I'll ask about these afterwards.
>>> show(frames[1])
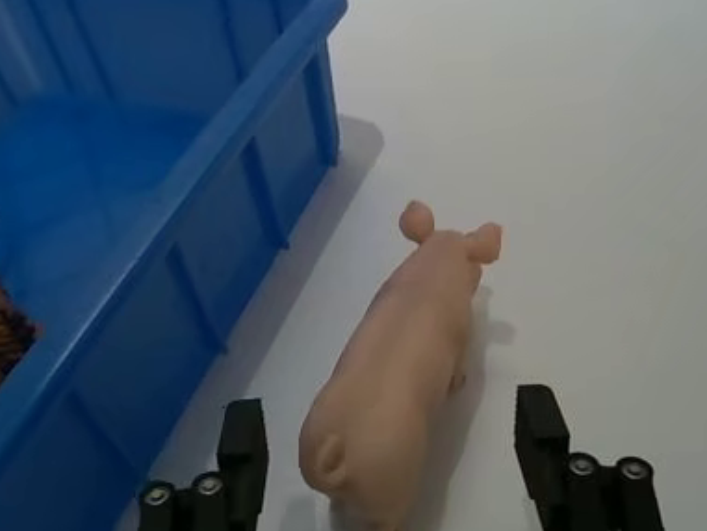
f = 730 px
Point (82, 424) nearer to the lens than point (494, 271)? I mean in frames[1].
yes
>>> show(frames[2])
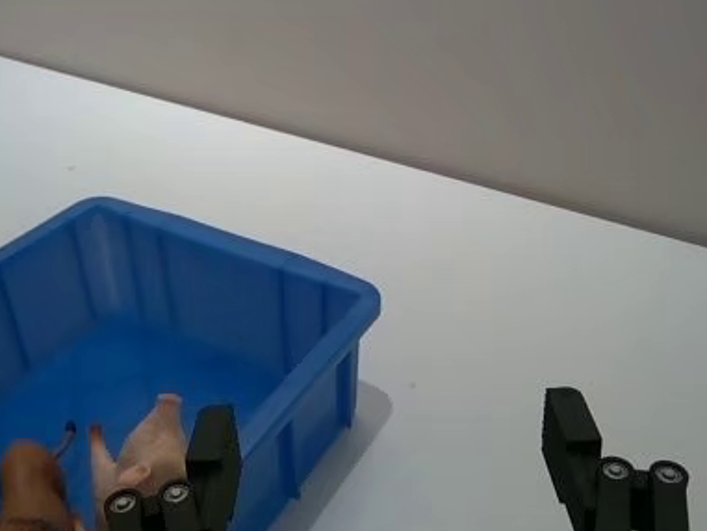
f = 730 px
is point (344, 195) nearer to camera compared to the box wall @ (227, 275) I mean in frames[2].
no
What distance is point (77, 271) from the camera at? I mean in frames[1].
about 0.272 m
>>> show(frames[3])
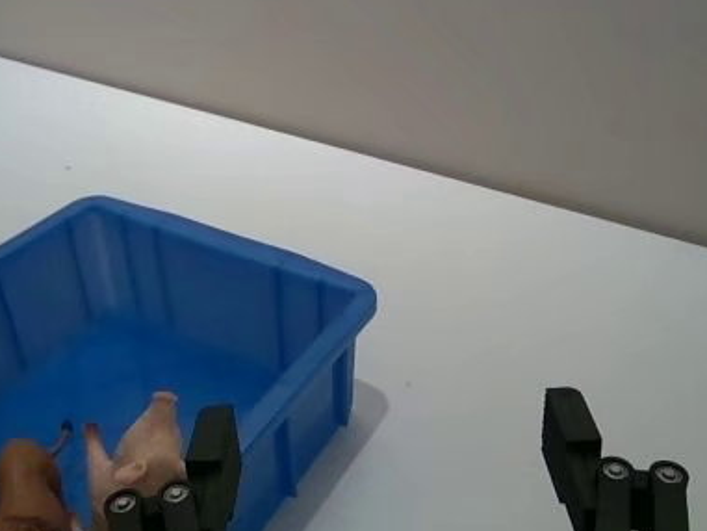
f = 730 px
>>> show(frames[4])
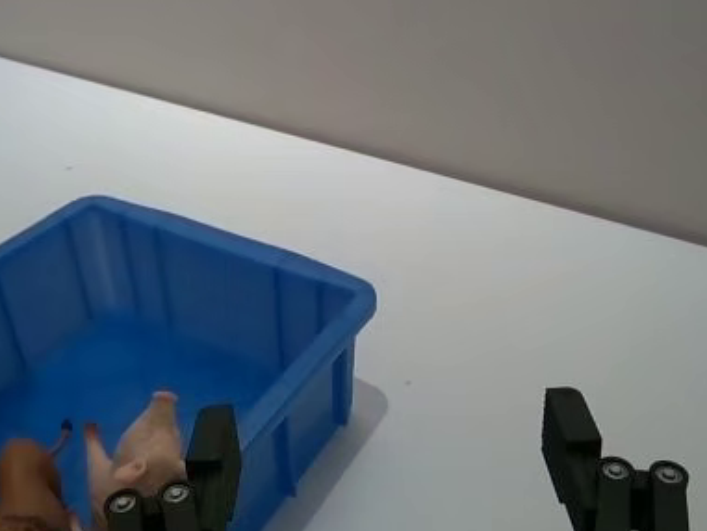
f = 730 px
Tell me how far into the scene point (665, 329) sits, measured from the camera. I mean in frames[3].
about 0.418 m
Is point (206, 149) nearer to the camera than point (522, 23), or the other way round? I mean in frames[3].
point (522, 23)
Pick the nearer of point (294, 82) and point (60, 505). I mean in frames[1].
point (60, 505)
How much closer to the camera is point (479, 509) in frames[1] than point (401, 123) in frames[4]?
0.361 m
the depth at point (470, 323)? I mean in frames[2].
about 0.424 m
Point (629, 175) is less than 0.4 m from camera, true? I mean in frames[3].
no
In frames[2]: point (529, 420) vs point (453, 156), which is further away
point (453, 156)
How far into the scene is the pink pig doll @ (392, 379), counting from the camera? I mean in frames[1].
about 0.178 m
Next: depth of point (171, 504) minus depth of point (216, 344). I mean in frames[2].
about -0.247 m
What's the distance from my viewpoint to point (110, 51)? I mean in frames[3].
about 0.670 m
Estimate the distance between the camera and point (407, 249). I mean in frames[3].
about 0.482 m
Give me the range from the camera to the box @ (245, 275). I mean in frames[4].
about 0.360 m
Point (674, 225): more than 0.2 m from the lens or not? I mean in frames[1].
yes
